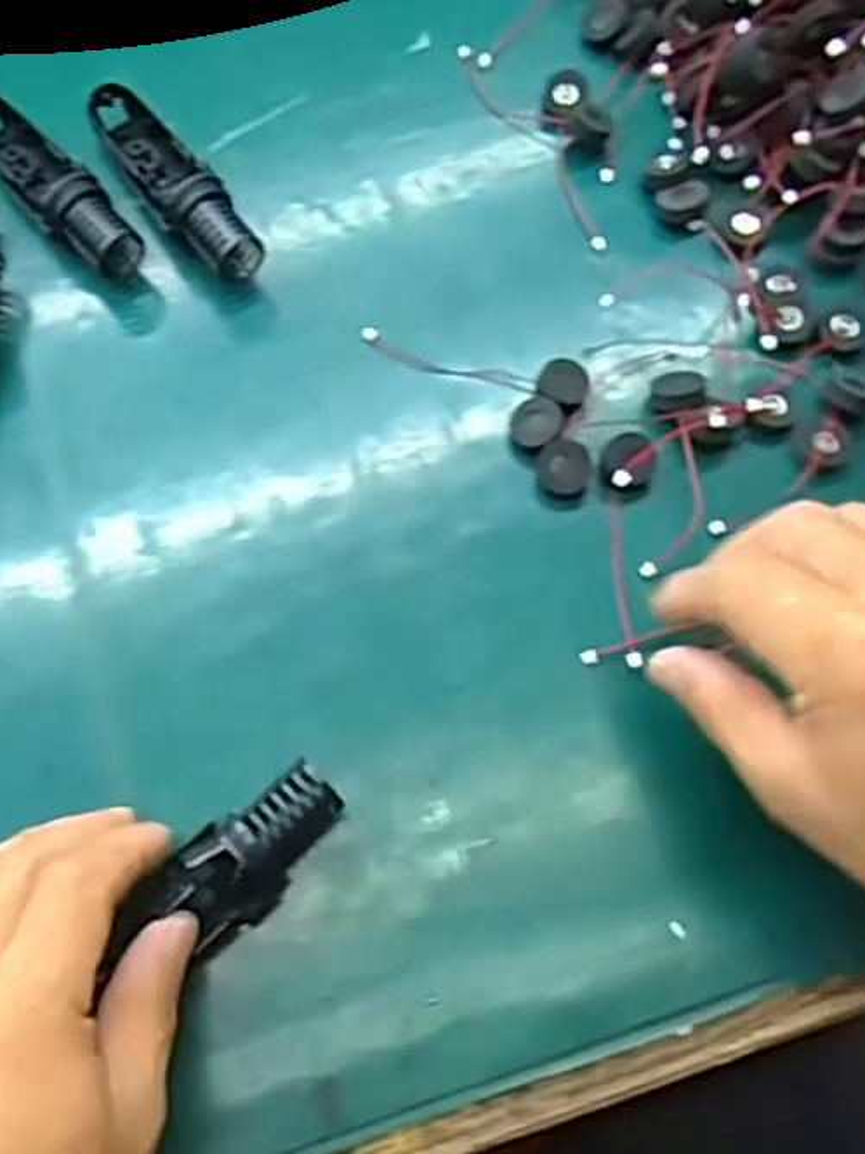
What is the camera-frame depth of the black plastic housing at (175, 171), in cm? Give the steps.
Edge pixels: (87, 100), (259, 271)
Physical size across the line of sight ≈ 10.6 cm
Size in pixels = √((259 - 87)² + (271 - 100)²) = 243 px
Focal length ≈ 990 px
Distance = focal length · physical size / size in pixels = 990 · 10.6 / 243 = 43.2 cm
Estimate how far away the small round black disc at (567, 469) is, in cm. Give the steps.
Edge pixels: (564, 436), (564, 502)
Physical size across the line of sight ≈ 2.6 cm
Size in pixels = 502 - 436 = 66 px
Distance = focal length · physical size / size in pixels = 990 · 2.6 / 66 = 39.0 cm
